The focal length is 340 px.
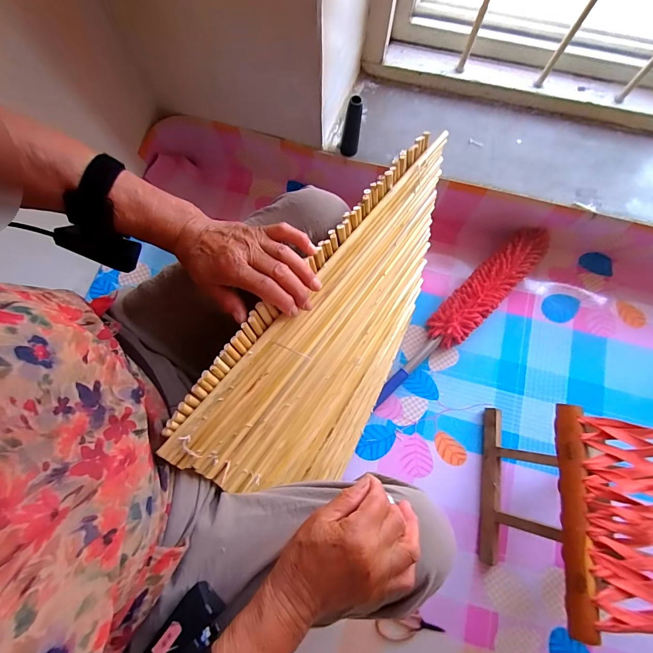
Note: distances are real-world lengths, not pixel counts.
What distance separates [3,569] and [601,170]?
97.5cm

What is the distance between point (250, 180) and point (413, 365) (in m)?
0.60

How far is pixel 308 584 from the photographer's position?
0.27m

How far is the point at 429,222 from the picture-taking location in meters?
0.53

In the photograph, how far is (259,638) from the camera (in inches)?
10.02

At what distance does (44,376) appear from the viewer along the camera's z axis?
0.21 metres

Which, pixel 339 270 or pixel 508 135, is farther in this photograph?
pixel 508 135

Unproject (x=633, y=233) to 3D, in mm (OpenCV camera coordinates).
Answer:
(614, -187, 684)

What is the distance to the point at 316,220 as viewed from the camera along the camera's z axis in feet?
1.20

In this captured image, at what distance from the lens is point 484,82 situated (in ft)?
2.33

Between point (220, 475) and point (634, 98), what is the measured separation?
3.217 feet

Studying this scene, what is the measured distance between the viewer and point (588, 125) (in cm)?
70.4

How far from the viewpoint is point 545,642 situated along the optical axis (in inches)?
23.68

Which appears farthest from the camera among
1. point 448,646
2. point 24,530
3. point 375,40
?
point 375,40

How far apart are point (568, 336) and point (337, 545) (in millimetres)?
721

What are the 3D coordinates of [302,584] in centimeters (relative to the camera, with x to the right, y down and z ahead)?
(-1.9, 20.5, 27.1)

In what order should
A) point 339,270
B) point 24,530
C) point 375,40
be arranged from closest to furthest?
point 24,530 → point 339,270 → point 375,40

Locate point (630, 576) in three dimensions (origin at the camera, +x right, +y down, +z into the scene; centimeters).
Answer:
(38.0, 31.3, 42.8)

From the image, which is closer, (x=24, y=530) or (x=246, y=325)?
(x=24, y=530)

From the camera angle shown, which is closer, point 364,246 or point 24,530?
point 24,530

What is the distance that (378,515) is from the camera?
29.4 cm

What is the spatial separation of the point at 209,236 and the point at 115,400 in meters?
0.17
